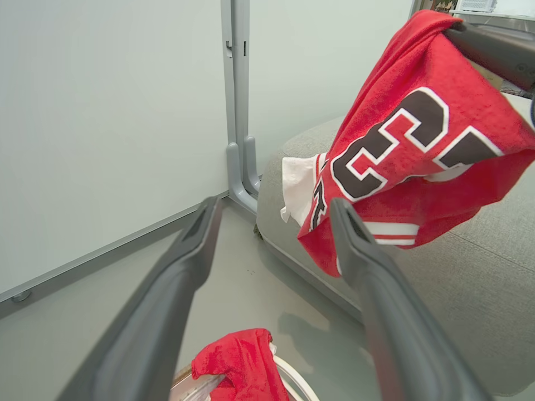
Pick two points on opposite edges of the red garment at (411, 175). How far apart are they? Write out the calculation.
True span ≈ 13.2 cm
Edges: (357, 96), (448, 230)
Span in the image = √((448 - 357)² + (230 - 96)²) = 162 px
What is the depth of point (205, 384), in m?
0.405
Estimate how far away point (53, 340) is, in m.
0.536
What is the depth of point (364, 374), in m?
0.522
